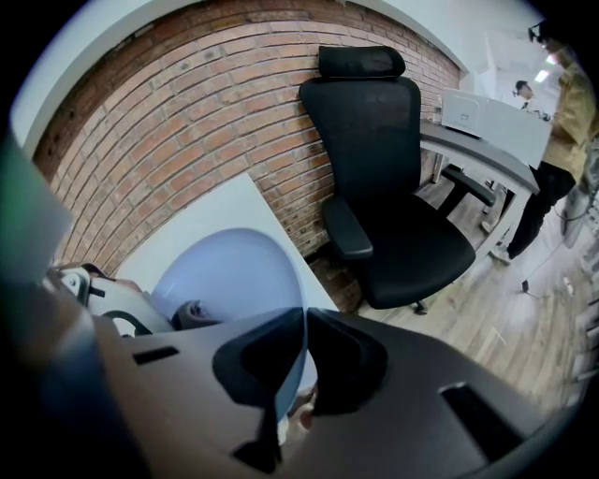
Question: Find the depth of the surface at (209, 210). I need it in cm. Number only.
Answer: 36.7

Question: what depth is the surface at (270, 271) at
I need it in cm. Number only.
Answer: 16.0

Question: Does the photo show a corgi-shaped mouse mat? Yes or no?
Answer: No.

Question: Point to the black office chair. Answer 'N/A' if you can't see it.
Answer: (393, 216)

